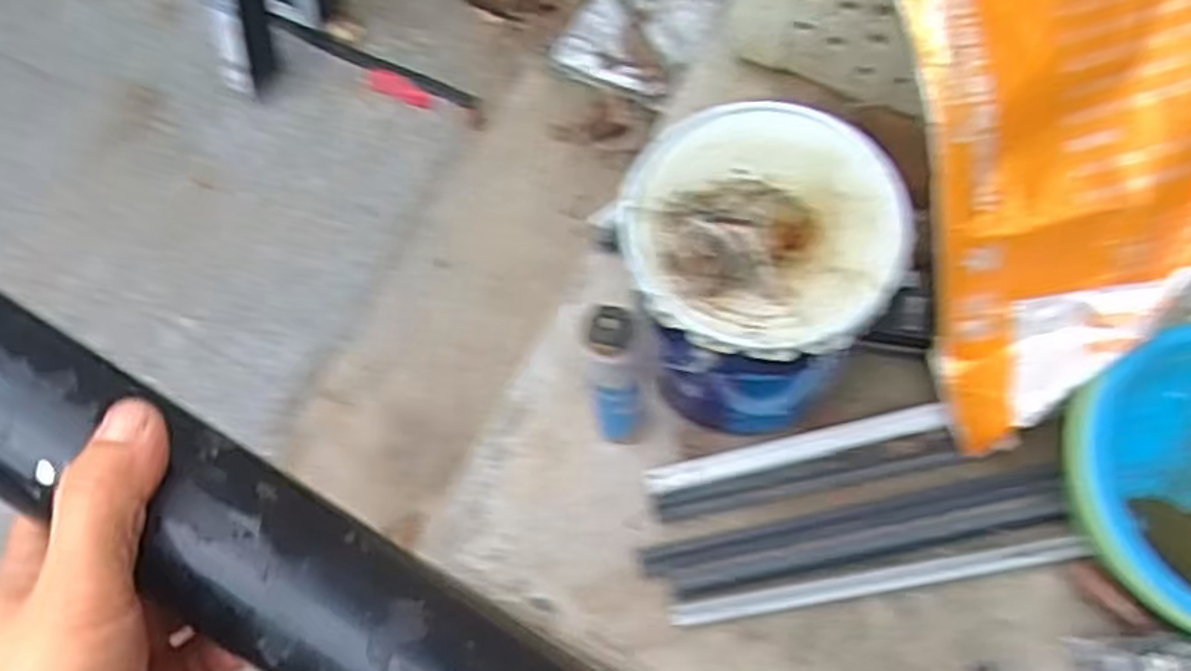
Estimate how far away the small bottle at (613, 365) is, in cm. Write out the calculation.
Edges: (605, 303), (620, 444)
Physical size ≈ 16.7 cm
Size in pixels = √((620 − 605)² + (444 − 303)²) = 142 px
Focal length ≈ 930 px
Depth = focal length × physical size / size in pixels = 930 × 16.7 / 142 = 109.4 cm
